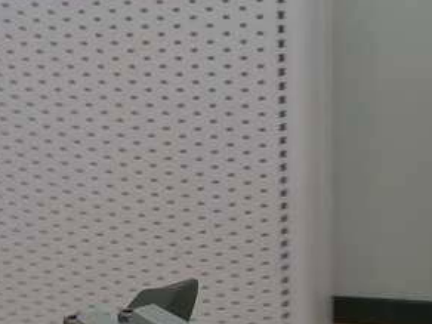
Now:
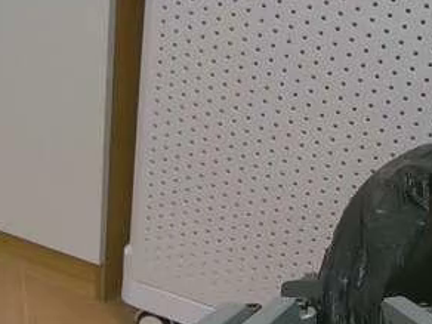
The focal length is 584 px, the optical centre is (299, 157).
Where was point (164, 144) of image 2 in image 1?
out of view
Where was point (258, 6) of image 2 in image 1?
out of view
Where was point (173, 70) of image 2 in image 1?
out of view
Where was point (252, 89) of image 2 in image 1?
out of view
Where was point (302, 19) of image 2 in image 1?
out of view
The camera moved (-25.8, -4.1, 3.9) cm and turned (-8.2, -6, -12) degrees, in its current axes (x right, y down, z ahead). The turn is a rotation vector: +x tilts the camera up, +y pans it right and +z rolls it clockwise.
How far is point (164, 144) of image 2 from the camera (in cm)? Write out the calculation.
Match in image 1: out of view, so can't triangulate
Estimated depth ~ 76.2 cm
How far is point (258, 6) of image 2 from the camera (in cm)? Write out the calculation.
Match in image 1: out of view, so can't triangulate
Estimated depth ~ 66.4 cm
